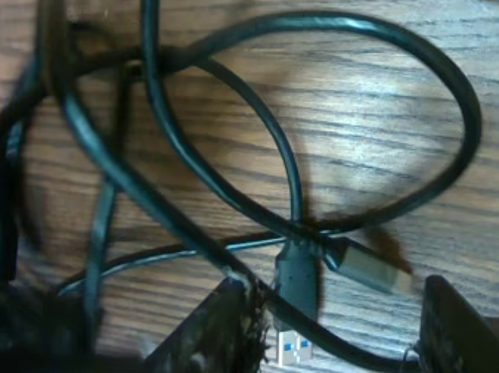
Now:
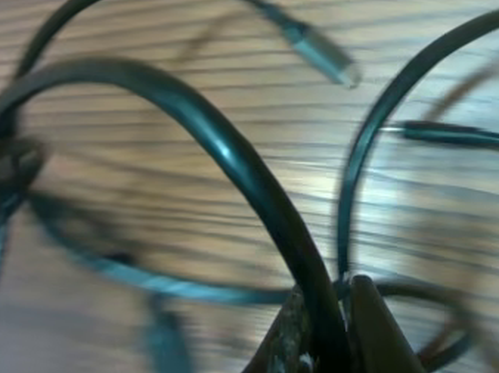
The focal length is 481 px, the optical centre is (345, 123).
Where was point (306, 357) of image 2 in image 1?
on the gripper
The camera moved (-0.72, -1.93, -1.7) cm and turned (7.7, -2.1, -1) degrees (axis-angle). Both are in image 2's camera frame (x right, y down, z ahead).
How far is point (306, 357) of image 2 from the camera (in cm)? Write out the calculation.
Same point in image 1: it moves with the camera, so can't triangulate
Depth by eye: about 6.2 cm
